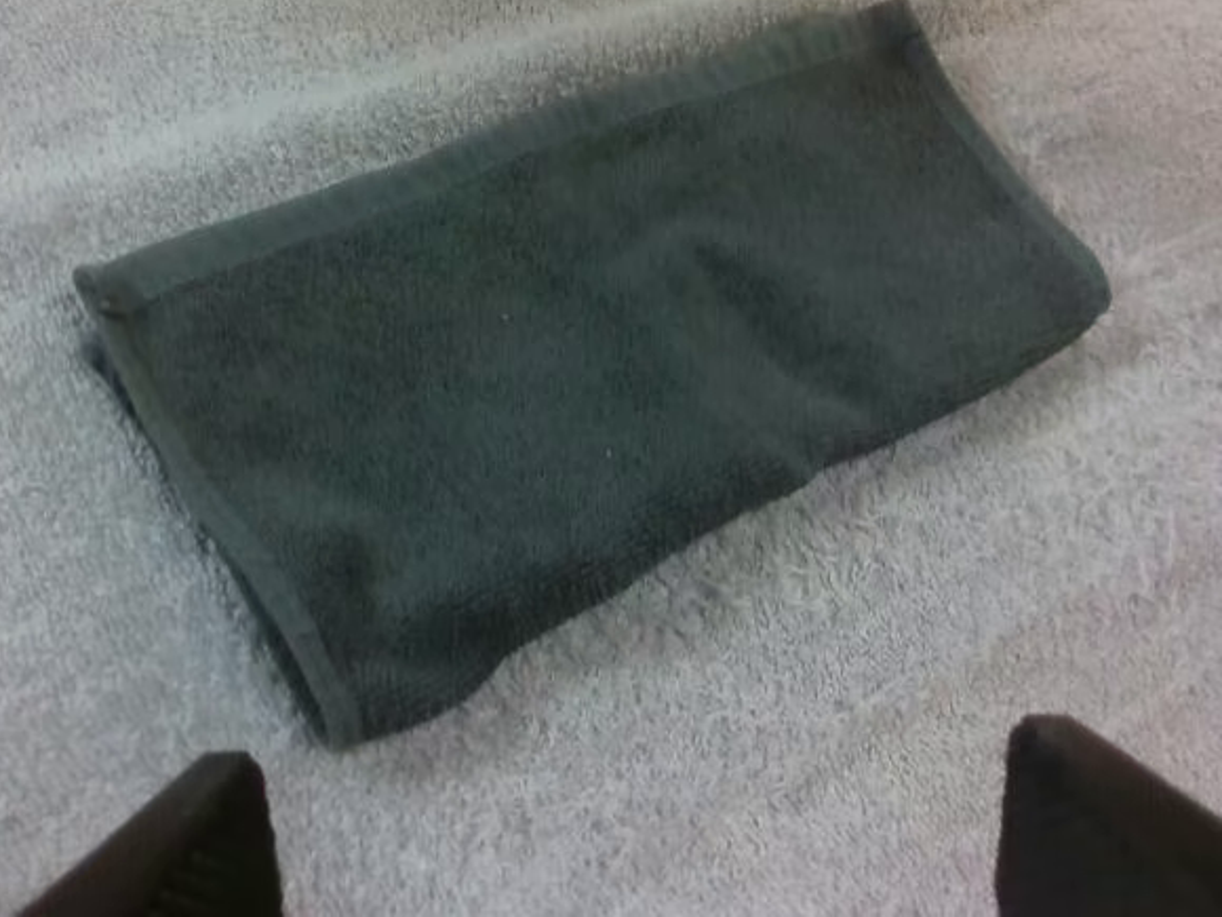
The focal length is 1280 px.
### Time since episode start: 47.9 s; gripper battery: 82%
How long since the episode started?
It has been 47.9 s since the episode started.

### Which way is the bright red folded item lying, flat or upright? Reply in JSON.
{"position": "flat", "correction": "The folded item is dark grey-green, not bright red."}

### Not the length, the width: how wide is the folded towel seen at (x=588, y=359)? Answer in a sentence.
Edge to edge, the folded towel seen at (x=588, y=359) spans 13.1 centimeters.

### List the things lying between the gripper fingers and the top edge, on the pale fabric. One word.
Towel

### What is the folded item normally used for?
It is normally used for drying or wiping things.

